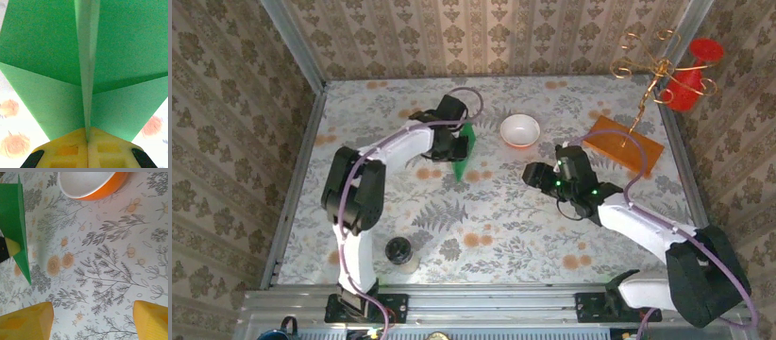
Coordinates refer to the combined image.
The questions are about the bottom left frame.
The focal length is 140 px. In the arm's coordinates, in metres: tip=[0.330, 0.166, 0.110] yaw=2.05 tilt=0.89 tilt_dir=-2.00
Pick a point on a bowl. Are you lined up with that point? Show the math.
Bowl: at (87, 184)
Where the gripper would land if lowered straight down: (140, 297)
Error right in the picture ≈ -0.058 m
Error up in the picture ≈ 0.174 m
Picture right, in the arm's axes = (cos(yaw), sin(yaw)) = (cos(2.05), sin(2.05)) = (-0.461, 0.887)
Picture up, in the arm's axes = (-sin(yaw), cos(yaw)) = (-0.887, -0.461)
Move = error right × picture right + error up × picture up = -0.058 × (-0.461, 0.887) + 0.174 × (-0.887, -0.461) = (-0.128, -0.132) m
Target = tip + move = (0.330, 0.166) + (-0.128, -0.132) = (0.202, 0.034) m
Length of the move = √((-0.128)² + (-0.132)²) = 0.184 m
Lined up (within 0.02 m)? 0.184 ≥ 0.02, so no
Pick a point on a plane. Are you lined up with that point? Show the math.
Plane: at (8, 217)
Where the gripper would land if lowered straight down: (140, 297)
Error right in the picture ≈ -0.194 m
Error up in the picture ≈ 0.137 m
Picture right, in the arm's axes = (cos(yaw), sin(yaw)) = (cos(2.05), sin(2.05)) = (-0.461, 0.887)
Picture up, in the arm's axes = (-sin(yaw), cos(yaw)) = (-0.887, -0.461)
Move = error right × picture right + error up × picture up = -0.194 × (-0.461, 0.887) + 0.137 × (-0.887, -0.461) = (-0.032, -0.235) m
Target = tip + move = (0.330, 0.166) + (-0.032, -0.235) = (0.298, -0.069) m
Length of the move = √((-0.032)² + (-0.235)²) = 0.237 m
Lined up (within 0.02 m)? 0.237 ≥ 0.02, so no
